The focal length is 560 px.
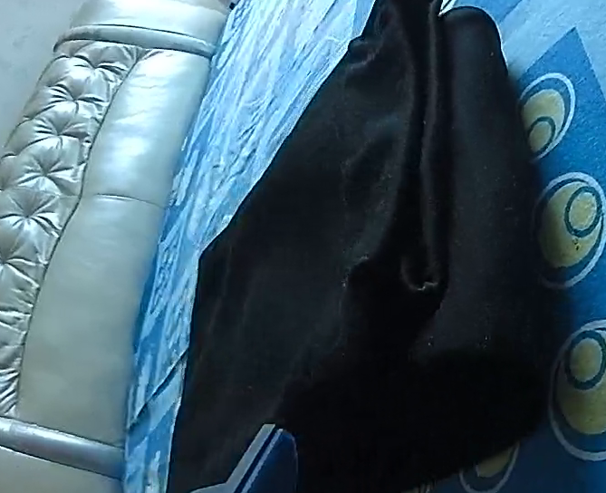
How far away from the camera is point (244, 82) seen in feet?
3.174

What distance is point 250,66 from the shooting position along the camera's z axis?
38.60 inches

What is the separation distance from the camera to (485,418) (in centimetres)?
13.7

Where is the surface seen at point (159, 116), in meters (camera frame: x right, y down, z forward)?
(-0.427, -0.367, 1.537)

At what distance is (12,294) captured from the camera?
119.1cm

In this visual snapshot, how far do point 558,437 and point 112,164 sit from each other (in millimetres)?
1452

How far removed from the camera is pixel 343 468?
0.603ft

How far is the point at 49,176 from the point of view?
1394 mm

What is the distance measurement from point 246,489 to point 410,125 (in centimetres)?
11.6

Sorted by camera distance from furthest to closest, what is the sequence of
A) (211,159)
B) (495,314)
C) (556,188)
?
(211,159) → (556,188) → (495,314)

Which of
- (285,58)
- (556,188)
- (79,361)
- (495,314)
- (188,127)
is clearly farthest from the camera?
(188,127)

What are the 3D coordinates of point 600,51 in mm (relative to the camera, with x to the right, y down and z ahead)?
(94, -68, 157)

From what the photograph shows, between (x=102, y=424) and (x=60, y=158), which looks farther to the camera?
(x=60, y=158)

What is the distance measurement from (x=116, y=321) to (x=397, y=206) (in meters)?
1.164

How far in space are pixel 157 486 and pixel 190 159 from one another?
2.657ft

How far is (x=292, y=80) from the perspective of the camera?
594 millimetres

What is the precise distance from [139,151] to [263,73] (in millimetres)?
756

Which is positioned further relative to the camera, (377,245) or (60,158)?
(60,158)

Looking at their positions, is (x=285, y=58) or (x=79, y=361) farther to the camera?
(x=79, y=361)

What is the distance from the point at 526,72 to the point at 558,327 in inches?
4.16

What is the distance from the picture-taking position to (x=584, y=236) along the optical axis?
142 millimetres

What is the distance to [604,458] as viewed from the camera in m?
0.112

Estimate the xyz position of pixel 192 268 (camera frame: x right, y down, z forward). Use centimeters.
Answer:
(-16.6, 3.0, 81.3)
